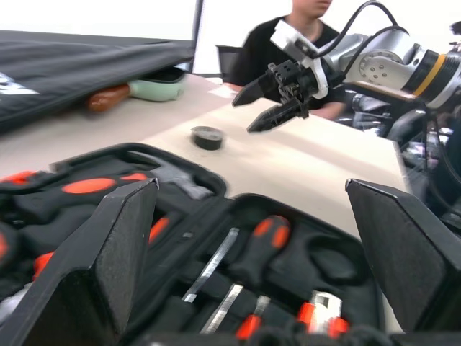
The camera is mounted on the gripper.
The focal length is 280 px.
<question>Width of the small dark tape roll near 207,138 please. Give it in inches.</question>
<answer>About 2.0 inches</answer>
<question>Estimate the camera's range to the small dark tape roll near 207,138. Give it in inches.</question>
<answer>About 16.7 inches</answer>
